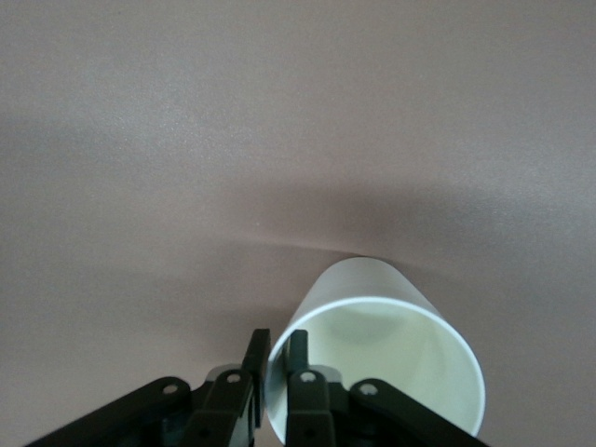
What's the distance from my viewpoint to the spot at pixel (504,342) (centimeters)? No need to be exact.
22 centimeters
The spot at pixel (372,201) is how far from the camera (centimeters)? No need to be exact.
20 centimeters
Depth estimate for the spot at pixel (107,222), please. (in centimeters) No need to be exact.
20 centimeters
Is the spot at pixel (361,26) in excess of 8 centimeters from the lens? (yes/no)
Yes
